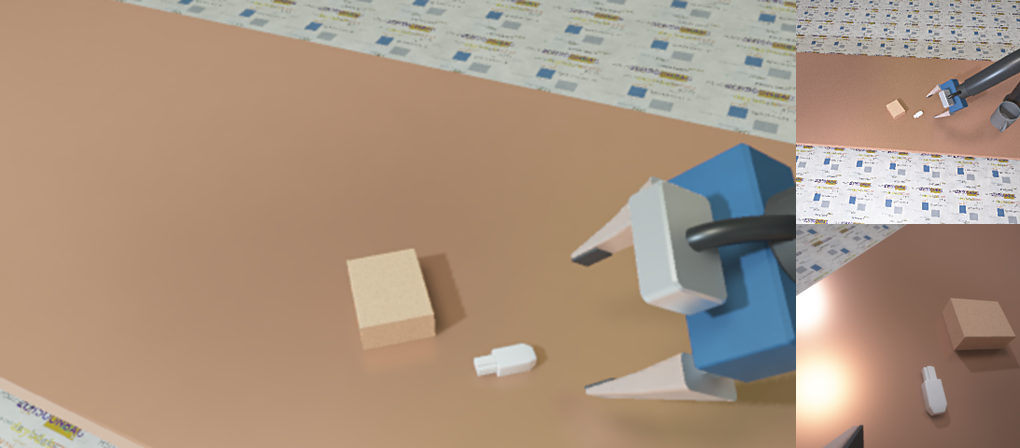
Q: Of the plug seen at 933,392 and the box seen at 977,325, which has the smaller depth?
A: plug
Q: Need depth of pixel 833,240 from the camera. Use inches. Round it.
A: 61
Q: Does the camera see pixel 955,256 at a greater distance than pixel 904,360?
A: yes
